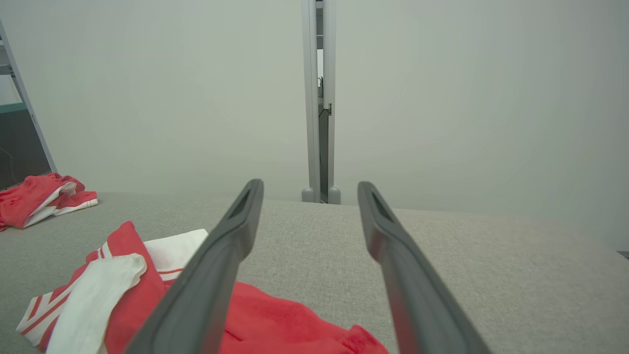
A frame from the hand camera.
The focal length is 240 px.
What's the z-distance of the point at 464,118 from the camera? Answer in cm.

62.2 cm from the camera.

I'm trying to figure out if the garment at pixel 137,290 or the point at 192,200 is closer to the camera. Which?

The garment at pixel 137,290.

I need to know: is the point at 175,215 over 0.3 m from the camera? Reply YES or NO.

YES

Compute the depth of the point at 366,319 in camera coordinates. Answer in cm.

That's 21.7 cm.

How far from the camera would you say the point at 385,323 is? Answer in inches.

It's 8.3 in away.

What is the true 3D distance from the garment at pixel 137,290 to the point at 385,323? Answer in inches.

Best guess: 8.3 in.

